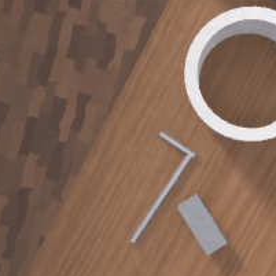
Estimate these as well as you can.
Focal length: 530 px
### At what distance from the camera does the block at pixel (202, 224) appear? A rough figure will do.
Approx. 40 centimeters

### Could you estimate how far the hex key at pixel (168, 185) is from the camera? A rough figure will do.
Approx. 41 centimeters

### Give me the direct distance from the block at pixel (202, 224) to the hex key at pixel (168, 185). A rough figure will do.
Approx. 4 centimeters

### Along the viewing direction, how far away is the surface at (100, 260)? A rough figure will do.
Approx. 43 centimeters

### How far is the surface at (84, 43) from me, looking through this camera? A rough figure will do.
Approx. 43 centimeters

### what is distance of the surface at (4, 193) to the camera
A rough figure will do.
Approx. 44 centimeters

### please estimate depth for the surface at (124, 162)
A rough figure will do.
Approx. 42 centimeters

